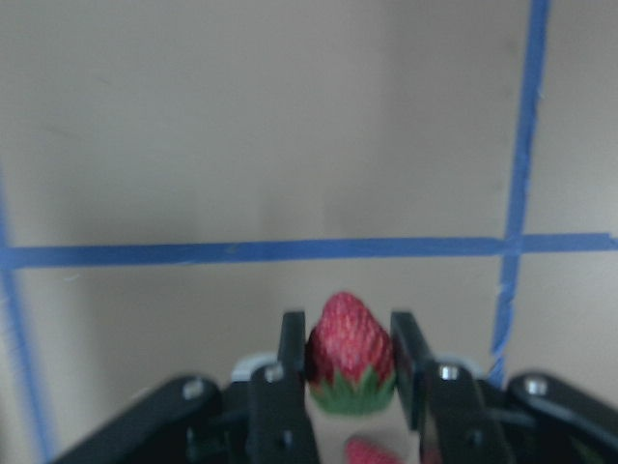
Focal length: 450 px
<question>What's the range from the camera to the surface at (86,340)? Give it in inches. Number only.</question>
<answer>8.3</answer>
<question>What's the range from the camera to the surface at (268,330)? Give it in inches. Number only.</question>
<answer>8.7</answer>
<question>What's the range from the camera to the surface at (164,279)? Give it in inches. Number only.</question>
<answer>8.2</answer>
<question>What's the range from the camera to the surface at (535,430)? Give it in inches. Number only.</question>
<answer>3.8</answer>
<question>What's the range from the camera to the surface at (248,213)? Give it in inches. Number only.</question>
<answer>8.0</answer>
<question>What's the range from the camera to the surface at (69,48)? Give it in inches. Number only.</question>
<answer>7.0</answer>
